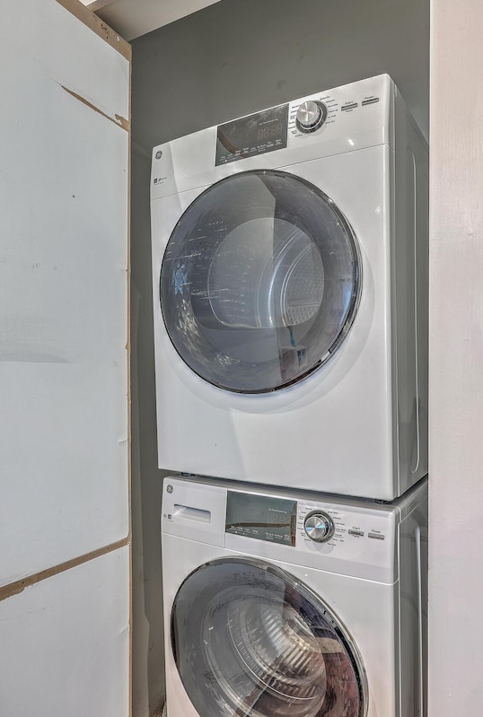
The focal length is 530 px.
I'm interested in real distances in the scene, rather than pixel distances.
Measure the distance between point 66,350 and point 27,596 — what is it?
0.54 m

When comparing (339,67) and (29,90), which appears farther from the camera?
(339,67)

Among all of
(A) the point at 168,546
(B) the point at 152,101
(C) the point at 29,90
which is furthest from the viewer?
(B) the point at 152,101

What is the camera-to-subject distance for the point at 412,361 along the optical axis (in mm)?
1284

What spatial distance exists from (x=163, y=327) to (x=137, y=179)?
0.62 metres

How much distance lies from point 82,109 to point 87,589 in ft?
3.80

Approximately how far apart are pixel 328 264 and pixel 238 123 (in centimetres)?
46

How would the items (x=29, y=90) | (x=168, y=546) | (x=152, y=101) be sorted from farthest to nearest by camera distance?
(x=152, y=101), (x=168, y=546), (x=29, y=90)

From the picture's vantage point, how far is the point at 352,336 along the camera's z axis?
1161 millimetres

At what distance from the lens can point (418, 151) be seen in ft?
4.49

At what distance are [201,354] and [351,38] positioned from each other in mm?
1321

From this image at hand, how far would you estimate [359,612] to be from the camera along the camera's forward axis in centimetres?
113

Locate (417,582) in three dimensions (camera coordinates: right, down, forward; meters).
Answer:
(0.42, 0.53, 1.25)

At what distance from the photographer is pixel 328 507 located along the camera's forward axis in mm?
1183

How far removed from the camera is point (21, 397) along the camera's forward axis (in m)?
1.11

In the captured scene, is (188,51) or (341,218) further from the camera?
(188,51)

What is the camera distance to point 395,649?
1.11 meters

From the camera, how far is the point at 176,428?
1.44 metres

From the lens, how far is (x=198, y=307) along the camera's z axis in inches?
54.2

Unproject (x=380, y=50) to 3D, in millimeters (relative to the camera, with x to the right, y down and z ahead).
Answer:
(474, -1053, 1802)

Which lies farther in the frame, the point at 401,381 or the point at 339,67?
the point at 339,67

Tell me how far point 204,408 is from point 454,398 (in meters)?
0.75

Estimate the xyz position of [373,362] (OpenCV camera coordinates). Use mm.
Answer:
(286, 10, 1137)
